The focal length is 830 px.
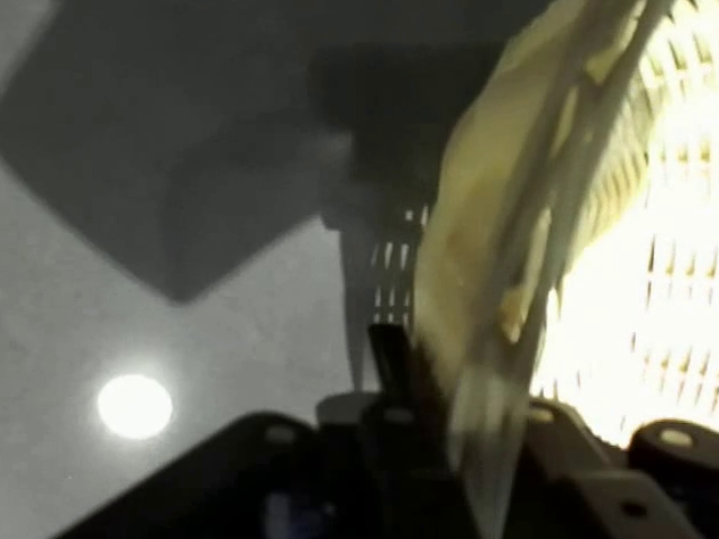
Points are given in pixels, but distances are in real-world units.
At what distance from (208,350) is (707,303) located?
144mm

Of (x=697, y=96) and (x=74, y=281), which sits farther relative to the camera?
(x=74, y=281)

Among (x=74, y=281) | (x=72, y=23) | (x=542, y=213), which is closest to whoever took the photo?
(x=542, y=213)

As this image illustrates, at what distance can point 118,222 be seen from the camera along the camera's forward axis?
24.6 cm

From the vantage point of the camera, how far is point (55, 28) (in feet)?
0.724

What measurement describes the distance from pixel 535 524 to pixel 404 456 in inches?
0.85

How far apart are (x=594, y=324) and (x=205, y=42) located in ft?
0.413

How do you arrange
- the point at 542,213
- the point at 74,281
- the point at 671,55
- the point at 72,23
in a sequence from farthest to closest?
the point at 74,281, the point at 72,23, the point at 671,55, the point at 542,213

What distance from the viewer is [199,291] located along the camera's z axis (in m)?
0.257

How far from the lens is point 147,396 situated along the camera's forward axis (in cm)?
27.4

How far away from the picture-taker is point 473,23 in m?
0.222

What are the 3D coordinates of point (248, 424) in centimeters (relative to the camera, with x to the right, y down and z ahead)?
(-1.6, 2.3, 12.0)

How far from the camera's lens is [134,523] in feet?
0.318

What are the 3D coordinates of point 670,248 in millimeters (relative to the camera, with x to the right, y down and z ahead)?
(77, -5, 217)

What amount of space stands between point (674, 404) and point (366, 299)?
0.090 metres

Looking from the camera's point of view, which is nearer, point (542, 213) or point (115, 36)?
point (542, 213)

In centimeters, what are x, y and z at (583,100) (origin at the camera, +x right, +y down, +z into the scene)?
(2.9, -2.2, 11.4)

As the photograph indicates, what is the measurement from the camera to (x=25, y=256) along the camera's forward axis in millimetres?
250

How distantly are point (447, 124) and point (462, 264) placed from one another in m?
0.111

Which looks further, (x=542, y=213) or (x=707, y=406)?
(x=707, y=406)

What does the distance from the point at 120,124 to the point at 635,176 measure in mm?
137

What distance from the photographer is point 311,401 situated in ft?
0.903

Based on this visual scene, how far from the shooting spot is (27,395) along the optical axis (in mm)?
273
